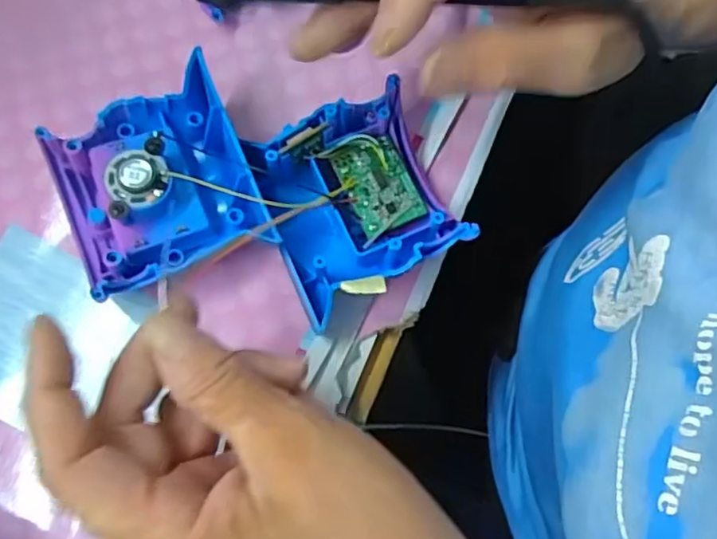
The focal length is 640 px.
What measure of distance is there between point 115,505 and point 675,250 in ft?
0.72

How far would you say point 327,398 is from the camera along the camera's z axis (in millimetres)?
284

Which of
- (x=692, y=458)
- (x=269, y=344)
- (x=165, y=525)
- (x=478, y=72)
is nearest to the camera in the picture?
(x=165, y=525)

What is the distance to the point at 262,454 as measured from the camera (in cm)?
19.1

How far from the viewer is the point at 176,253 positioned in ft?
0.92

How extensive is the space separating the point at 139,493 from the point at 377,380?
133 mm

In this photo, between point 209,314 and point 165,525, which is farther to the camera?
point 209,314

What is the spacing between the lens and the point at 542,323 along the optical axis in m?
0.34

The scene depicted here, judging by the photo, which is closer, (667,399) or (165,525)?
(165,525)

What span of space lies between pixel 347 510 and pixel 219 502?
3.8 centimetres

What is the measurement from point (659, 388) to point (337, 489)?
0.396 ft

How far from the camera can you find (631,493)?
0.705ft

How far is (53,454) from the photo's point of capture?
0.18m

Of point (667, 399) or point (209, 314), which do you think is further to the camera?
point (209, 314)

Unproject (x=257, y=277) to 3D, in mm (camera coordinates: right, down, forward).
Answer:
(-47, 4, 295)

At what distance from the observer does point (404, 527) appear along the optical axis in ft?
0.62

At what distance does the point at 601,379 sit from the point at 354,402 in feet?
0.35

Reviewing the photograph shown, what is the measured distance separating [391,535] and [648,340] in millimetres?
124

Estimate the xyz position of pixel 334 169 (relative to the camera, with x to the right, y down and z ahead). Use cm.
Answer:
(-1.1, -4.6, 29.3)

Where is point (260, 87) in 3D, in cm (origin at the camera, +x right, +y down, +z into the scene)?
(-5.0, -9.2, 32.2)

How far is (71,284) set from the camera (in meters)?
0.30

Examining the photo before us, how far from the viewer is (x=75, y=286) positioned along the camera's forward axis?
0.975 feet

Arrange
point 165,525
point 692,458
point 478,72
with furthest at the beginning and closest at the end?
point 478,72 → point 692,458 → point 165,525
